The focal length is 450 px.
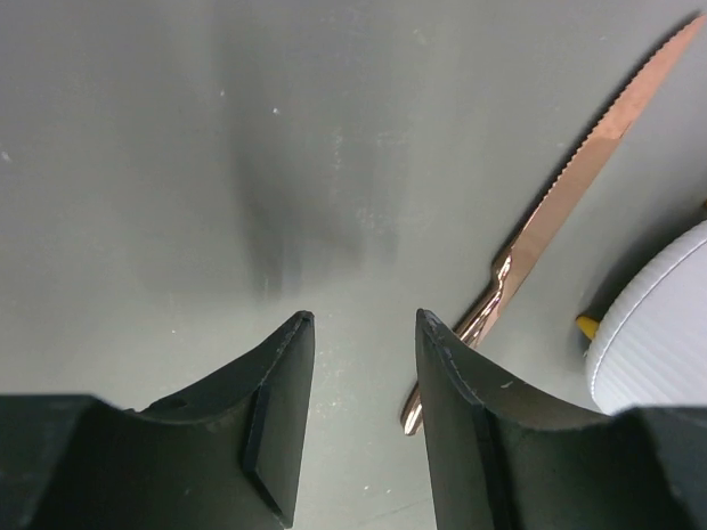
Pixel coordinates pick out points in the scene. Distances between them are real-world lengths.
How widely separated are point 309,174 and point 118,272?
0.209 feet

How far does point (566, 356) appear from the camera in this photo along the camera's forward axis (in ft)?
0.862

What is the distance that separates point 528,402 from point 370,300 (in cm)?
10.5

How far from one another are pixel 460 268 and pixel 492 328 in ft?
0.165

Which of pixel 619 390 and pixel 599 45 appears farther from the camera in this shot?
pixel 619 390

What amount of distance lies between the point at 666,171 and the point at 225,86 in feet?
0.644

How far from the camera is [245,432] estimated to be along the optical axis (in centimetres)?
7.1

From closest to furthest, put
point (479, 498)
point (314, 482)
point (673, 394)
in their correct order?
point (479, 498)
point (673, 394)
point (314, 482)

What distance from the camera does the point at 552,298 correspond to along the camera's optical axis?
0.223m

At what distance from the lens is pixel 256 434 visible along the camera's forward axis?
0.076m

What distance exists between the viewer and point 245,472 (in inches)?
2.77

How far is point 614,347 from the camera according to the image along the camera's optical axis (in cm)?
21.5

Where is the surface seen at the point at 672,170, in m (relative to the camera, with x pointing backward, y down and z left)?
(-0.201, -0.044, -0.147)

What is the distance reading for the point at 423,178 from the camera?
15.3 centimetres

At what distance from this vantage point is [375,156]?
0.141m

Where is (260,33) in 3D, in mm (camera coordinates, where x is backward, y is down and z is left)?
(-110, -58, 23)

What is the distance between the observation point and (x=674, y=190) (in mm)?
211

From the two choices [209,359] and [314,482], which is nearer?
[209,359]

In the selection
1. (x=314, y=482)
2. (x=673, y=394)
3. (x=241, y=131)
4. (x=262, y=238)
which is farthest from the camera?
(x=314, y=482)

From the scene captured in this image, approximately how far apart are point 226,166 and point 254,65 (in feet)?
0.094

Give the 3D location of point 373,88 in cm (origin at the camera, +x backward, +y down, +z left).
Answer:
(-12.9, -5.1, -0.6)

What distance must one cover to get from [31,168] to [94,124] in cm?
1.9

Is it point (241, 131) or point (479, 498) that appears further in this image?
point (241, 131)
